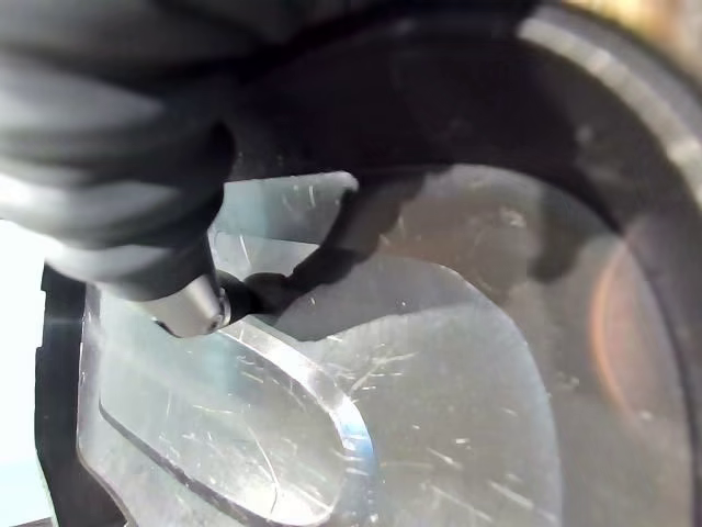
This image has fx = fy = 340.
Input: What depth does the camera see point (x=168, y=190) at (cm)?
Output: approx. 6.5 cm
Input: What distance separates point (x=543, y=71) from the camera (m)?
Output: approx. 0.071 m
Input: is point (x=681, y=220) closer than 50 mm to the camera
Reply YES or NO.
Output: NO
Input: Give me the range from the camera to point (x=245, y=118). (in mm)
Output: approx. 109 mm
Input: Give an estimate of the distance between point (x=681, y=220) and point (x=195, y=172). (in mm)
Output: approx. 93 mm
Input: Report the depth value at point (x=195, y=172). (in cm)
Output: approx. 6.7 cm
